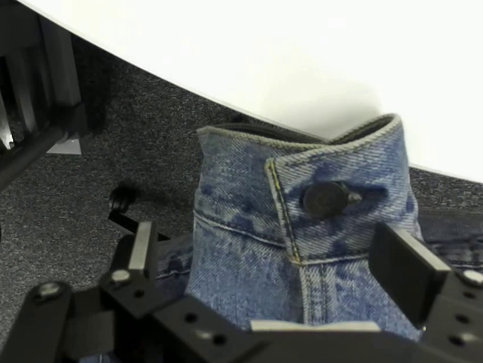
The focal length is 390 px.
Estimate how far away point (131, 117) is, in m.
0.977
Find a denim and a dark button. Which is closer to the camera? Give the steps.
Denim: at (270, 263), depth ≈ 19.1 cm
Dark button: at (326, 194), depth ≈ 16.1 cm
Compare the depths: 16.1 < 19.1
Closer to the camera: dark button
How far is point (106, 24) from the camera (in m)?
0.161
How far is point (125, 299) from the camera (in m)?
0.106
